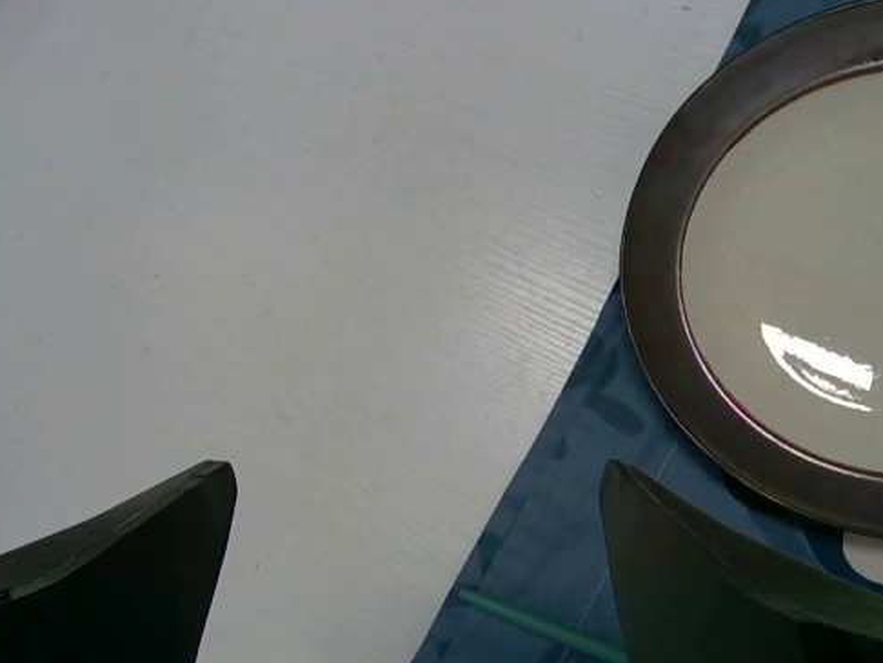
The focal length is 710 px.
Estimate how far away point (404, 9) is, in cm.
39.7
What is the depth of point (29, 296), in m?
0.445
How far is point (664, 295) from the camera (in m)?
0.311
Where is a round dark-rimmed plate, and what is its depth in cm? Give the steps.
Pixel: (827, 227)
Opposite edges: (823, 15), (823, 520)
Size in the image = 520 − 15 = 505 px
Physical size ≈ 21.4 cm
Depth = focal length × physical size / size in the image = 710 × 21.4 / 505 = 30.1 cm
